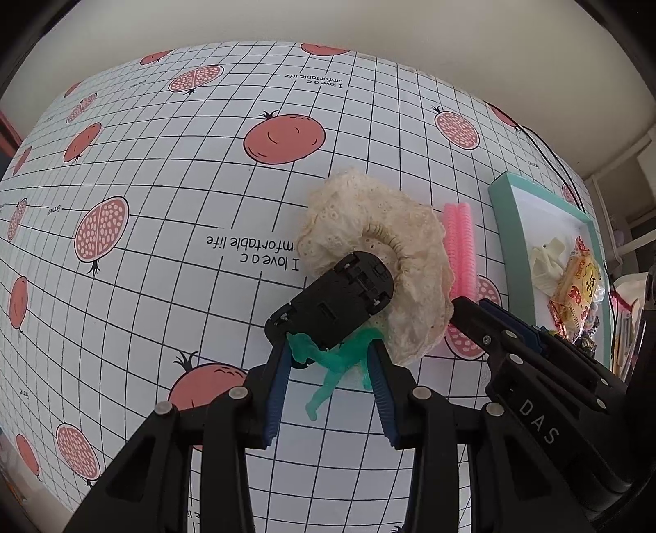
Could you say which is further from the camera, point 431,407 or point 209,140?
point 209,140

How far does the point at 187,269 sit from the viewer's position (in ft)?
0.503

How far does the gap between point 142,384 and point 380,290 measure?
0.170 meters

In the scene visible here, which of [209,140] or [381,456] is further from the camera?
[209,140]

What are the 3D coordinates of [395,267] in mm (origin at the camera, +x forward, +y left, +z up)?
(141, -39, 9)

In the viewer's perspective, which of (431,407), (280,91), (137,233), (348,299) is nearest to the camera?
(431,407)

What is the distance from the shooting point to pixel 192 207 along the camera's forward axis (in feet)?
0.537

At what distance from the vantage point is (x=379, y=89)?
0.222 m

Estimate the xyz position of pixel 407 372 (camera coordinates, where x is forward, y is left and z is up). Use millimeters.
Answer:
(90, -32, -36)

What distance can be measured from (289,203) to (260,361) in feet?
0.361

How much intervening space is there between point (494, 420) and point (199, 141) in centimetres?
26.7

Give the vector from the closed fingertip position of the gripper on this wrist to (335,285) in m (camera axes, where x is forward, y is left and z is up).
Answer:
(0.001, -0.005, 0.033)

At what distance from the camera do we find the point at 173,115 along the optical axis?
0.601ft

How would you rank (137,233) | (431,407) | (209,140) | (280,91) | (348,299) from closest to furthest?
(431,407) → (348,299) → (137,233) → (209,140) → (280,91)

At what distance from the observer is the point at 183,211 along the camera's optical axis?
16.2 centimetres

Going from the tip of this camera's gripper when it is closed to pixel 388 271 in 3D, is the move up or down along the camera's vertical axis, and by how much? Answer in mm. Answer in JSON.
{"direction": "up", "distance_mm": 40}

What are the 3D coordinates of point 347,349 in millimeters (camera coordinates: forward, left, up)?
(122, -10, -33)

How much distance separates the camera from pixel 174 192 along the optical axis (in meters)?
0.164

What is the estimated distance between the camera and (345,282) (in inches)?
5.18

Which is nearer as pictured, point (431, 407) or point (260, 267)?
point (431, 407)

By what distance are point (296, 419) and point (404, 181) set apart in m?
0.197

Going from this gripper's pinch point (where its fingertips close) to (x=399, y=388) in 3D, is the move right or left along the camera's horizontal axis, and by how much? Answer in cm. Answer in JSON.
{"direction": "right", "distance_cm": 2.6}

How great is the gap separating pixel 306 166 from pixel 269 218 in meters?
0.054

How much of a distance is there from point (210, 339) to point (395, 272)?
4.74 inches

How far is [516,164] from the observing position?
0.230 metres

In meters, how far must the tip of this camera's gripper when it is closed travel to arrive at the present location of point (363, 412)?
0.058

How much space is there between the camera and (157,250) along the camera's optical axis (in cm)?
15.3
